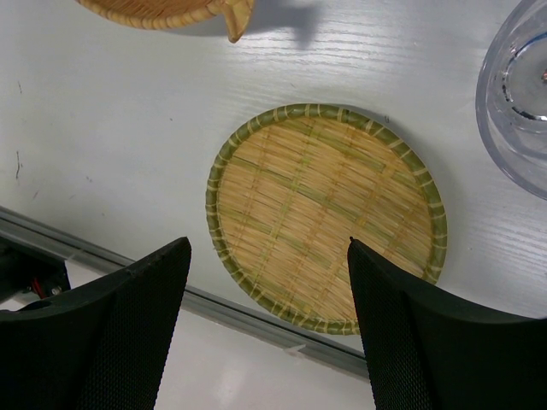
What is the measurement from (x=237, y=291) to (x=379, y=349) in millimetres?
240

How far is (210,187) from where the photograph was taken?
262 mm

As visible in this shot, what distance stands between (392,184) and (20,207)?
1.533 feet

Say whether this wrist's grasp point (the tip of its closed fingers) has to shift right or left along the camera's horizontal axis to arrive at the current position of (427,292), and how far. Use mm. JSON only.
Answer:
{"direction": "right", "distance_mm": 44}

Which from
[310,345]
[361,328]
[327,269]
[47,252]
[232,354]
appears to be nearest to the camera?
[361,328]

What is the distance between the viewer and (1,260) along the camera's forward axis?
0.433 meters

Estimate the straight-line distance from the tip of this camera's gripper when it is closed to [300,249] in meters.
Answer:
0.119

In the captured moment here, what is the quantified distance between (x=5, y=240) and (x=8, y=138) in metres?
0.149

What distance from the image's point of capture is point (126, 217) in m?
0.351

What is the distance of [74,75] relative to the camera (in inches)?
12.25

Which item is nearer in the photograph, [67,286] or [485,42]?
[485,42]

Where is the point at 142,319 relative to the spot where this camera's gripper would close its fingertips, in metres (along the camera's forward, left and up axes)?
(-0.051, 0.035, -0.015)

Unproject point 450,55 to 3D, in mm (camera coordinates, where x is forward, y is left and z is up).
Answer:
(188, -96, 83)

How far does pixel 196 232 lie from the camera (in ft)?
1.041

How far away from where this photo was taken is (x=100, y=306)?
77 millimetres

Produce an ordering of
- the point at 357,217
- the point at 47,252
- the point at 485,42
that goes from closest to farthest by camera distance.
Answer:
the point at 485,42
the point at 357,217
the point at 47,252

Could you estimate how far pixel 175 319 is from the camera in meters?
0.127

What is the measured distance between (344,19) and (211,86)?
0.109m

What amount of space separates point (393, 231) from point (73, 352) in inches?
7.75

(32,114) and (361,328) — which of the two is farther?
(32,114)

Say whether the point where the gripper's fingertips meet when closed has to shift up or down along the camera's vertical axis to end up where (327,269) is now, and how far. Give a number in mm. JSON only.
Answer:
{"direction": "down", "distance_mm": 33}

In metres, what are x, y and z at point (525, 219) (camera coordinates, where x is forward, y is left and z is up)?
(0.202, -0.148, -0.011)

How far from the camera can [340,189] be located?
0.233 m

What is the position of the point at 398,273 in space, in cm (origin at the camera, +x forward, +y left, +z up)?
(10.1, -3.6, -2.2)

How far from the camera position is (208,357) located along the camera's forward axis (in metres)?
0.365

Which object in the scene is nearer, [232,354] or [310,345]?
[310,345]

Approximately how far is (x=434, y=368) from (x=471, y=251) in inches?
7.26
